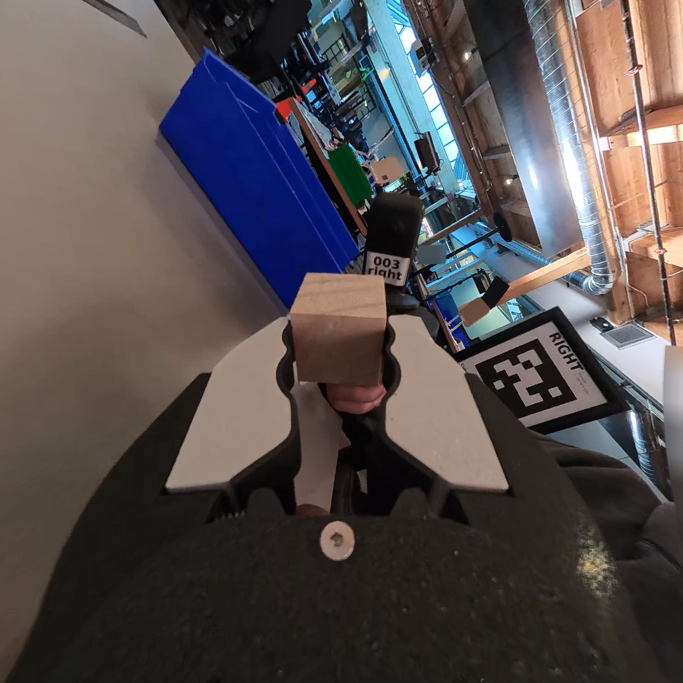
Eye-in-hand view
the blue bin at pixel x=250, y=184 depth: 13.7 inches
est. distance the spot at pixel x=611, y=345 to the blue bin at pixel x=250, y=184: 197.2 inches
depth at the spot at pixel x=409, y=19: 190.0 inches
viewer distance to the grey table at pixel x=91, y=259: 8.1 inches
